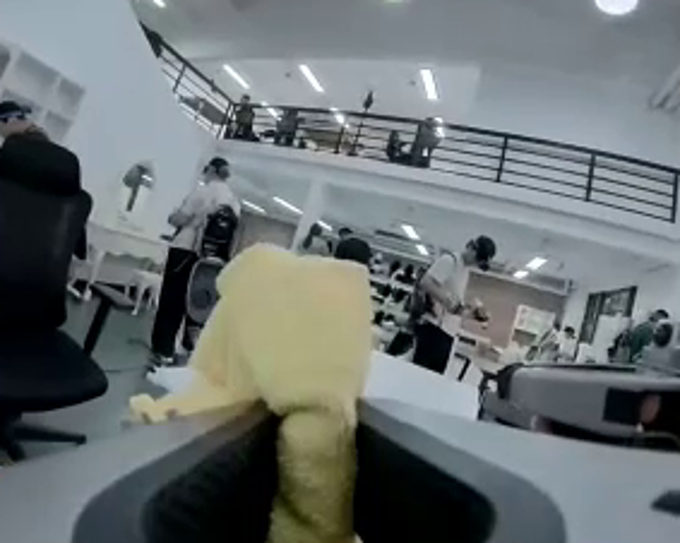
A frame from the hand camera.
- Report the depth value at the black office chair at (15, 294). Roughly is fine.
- The image puts the black office chair at (15, 294) at a depth of 3 ft.
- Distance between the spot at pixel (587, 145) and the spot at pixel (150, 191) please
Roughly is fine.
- The direct distance between the spot at pixel (587, 145) and the spot at pixel (150, 191) works out to 21 ft.
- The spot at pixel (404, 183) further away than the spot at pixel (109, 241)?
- Yep
